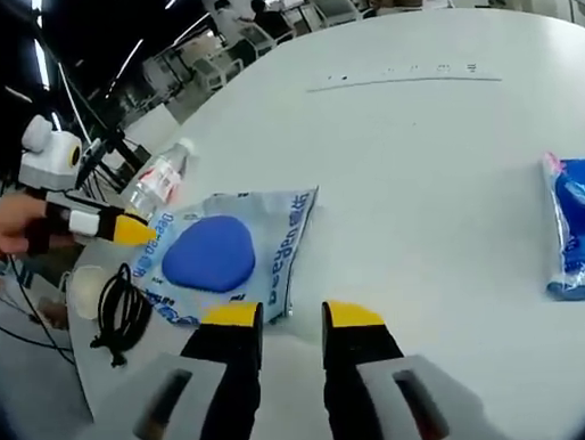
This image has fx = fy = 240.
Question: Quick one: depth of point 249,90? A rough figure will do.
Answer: 20 inches.

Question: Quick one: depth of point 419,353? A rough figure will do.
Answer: 4 inches.

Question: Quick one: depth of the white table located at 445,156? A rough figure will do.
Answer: 6 inches.

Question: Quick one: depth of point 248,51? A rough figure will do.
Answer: 100 inches.

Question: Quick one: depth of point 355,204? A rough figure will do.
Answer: 7 inches.

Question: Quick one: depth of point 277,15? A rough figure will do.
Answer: 84 inches.

